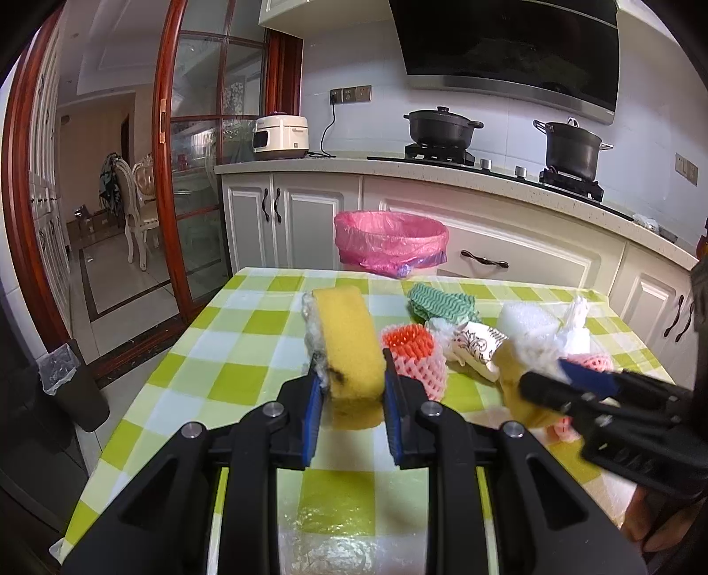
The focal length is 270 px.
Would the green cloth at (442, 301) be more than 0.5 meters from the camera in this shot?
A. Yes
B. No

B.

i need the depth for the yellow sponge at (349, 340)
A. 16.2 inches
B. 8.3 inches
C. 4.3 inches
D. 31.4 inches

C.

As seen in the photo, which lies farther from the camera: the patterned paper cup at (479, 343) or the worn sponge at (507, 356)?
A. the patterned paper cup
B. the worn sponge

A.

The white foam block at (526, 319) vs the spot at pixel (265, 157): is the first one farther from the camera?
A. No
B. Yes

A.

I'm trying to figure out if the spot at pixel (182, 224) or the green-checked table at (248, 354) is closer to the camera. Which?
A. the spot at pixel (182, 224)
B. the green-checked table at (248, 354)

B.

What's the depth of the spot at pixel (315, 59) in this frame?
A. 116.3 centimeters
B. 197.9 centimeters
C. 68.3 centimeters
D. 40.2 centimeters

A.

